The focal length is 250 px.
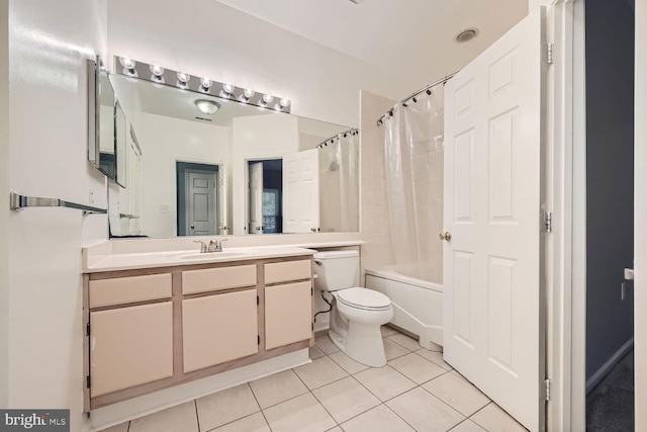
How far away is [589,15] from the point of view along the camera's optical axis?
151 cm

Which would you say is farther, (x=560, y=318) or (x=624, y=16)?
(x=624, y=16)

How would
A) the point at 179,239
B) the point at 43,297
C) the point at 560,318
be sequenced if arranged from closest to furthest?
the point at 43,297
the point at 560,318
the point at 179,239

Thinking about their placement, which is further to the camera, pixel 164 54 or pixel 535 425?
pixel 164 54

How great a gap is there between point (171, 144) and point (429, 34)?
2.40 meters

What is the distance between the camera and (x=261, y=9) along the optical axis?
2066 mm

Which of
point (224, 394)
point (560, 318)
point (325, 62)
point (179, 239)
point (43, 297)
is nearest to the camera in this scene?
point (43, 297)

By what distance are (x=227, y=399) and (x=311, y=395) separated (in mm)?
498

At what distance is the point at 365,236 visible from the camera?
2660mm

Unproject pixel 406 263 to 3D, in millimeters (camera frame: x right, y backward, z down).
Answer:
(825, -2504, 470)

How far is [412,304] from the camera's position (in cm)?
216

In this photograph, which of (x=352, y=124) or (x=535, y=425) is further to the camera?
(x=352, y=124)

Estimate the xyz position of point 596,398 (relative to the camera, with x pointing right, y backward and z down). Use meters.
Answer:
(1.56, -1.45, 1.04)

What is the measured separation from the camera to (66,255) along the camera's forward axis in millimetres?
985

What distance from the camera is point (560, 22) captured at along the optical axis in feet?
3.83

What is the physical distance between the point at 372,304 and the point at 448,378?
25.7 inches

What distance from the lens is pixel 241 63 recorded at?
2.14 meters

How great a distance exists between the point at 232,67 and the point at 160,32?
512 mm

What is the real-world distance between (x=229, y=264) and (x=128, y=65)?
154 cm

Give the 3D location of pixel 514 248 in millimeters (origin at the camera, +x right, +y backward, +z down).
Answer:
(986, -1309, 167)

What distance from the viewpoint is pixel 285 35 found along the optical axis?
2309 mm

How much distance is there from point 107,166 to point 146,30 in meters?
1.09

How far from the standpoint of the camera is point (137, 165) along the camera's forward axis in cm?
173
